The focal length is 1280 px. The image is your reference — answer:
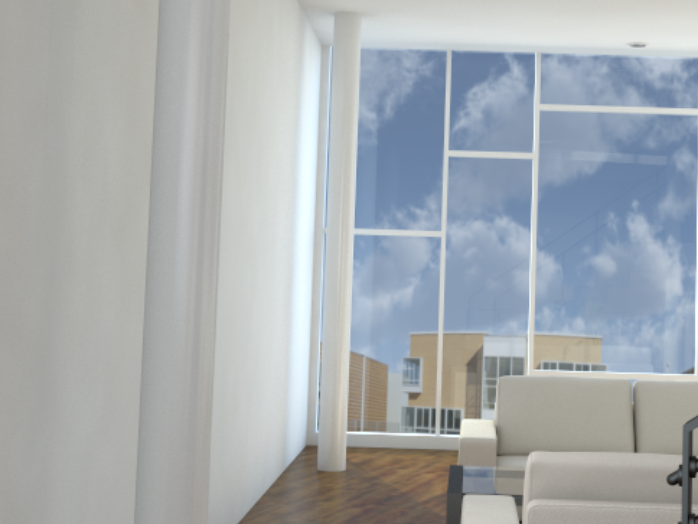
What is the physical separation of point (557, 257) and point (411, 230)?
0.90 m

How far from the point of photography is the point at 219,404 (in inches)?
187

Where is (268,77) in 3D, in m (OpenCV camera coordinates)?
(-0.35, -0.81, 5.63)

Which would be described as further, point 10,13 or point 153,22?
point 153,22

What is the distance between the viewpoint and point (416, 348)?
25.4 ft

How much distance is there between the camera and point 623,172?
7.66 m

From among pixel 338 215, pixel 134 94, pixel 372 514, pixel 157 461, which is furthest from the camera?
pixel 338 215

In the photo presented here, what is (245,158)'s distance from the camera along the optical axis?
510 cm

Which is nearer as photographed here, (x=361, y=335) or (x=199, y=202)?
(x=199, y=202)

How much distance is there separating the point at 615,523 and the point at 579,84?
4.86 m

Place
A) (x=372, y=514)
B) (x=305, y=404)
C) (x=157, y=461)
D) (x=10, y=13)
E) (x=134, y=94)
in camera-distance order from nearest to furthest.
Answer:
(x=10, y=13)
(x=157, y=461)
(x=134, y=94)
(x=372, y=514)
(x=305, y=404)

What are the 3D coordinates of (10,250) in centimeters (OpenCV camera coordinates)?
(-63, -2, 245)

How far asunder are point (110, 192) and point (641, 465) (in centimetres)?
150

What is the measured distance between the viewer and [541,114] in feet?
25.3

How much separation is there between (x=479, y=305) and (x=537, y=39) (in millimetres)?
1633

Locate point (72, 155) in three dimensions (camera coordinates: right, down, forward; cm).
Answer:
(-59, -23, 280)

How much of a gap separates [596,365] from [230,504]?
327cm

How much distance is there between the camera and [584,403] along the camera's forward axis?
5.89 metres

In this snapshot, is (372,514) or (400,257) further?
(400,257)

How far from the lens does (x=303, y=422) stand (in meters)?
7.53

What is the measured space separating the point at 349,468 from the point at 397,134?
2.10 meters

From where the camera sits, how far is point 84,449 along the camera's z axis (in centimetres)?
300

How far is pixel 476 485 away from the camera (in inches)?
178
